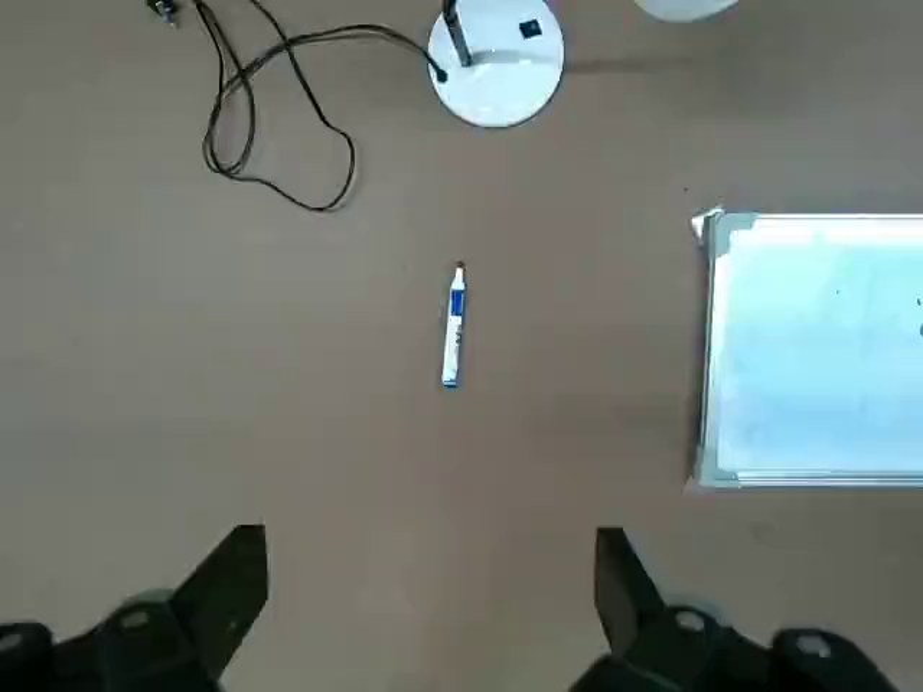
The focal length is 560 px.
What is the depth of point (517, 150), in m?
0.589
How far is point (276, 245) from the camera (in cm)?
60.9
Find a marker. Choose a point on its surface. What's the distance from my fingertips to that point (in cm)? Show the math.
Where the fingertips would meet: at (434, 535), depth ≈ 15.6 cm
Marker: at (459, 289), depth ≈ 60.5 cm
Ahead = object depth − fingertip depth = 60.5 − 15.6 = 44.9 cm
Right of the fingertips ≈ 0.3 cm
Down from the fingertips ≈ -12.1 cm
Straight-line distance = √(ahead² + right² + down²) = √(44.9² + 0.3² + (-12.1)²) = 46.5 cm
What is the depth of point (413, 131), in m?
0.590
